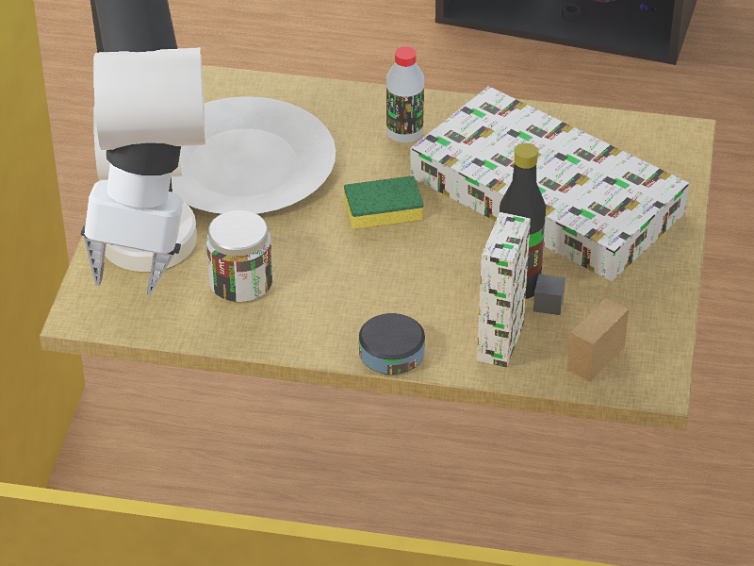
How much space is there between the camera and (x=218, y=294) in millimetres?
2806

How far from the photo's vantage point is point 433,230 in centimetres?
291.2

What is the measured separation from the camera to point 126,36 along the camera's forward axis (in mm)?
2206

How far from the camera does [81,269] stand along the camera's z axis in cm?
285.5

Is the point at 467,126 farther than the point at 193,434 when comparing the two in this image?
No

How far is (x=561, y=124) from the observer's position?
2996mm

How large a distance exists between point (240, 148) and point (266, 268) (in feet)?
1.014

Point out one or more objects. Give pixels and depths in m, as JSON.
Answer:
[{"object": "sponge", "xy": [383, 202], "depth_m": 2.912}, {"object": "box", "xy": [502, 289], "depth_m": 2.627}]

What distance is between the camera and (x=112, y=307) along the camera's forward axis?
2.799 metres

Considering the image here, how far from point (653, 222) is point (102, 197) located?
0.914m

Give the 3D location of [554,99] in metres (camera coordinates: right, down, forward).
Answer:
(0.365, -0.376, 4.339)

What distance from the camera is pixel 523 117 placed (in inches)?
118.40

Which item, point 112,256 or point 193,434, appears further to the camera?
point 193,434

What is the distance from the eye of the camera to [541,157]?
9.654ft

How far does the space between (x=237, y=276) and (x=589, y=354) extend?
472mm

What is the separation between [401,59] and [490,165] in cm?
19.8

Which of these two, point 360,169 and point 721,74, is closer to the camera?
point 360,169

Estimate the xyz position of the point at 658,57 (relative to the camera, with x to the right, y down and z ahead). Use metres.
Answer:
(0.589, -0.472, 4.424)
